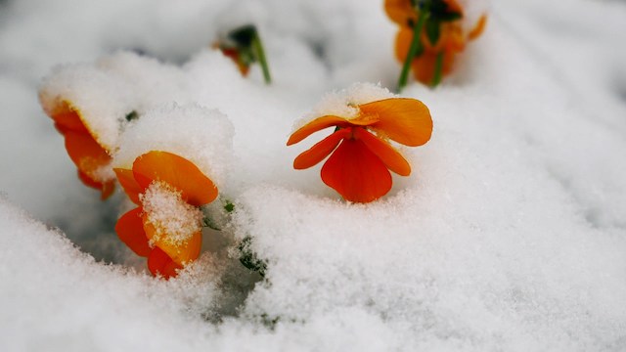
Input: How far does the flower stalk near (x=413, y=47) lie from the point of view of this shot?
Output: 14.6 inches from the camera.
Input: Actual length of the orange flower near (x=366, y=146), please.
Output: About 1.8 inches, I think.
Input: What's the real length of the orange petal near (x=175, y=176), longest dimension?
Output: Roughly 1.1 inches at its longest.
